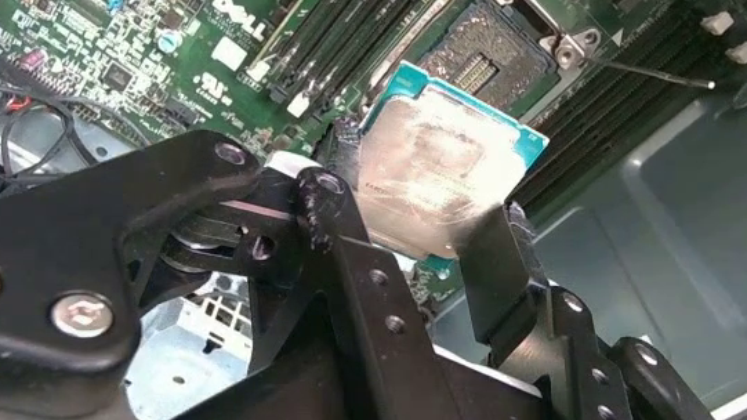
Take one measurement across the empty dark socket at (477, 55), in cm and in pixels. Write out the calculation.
Real size ≈ 5.6 cm
Edge pixels: (448, 27), (530, 106)
Apparent size = √((530 − 448)² + (106 − 27)²) = 114 px
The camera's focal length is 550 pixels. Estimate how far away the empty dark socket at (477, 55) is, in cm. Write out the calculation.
Distance = focal length × real size ÷ apparent size = 550 × 5.6 ÷ 114 = 27.0 cm
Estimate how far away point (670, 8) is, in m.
0.243
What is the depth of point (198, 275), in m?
0.108
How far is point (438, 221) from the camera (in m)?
0.147
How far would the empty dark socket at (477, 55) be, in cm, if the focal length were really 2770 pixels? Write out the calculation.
Distance = focal length × real size ÷ apparent size = 2770 × 5.6 ÷ 114 = 136.1 cm
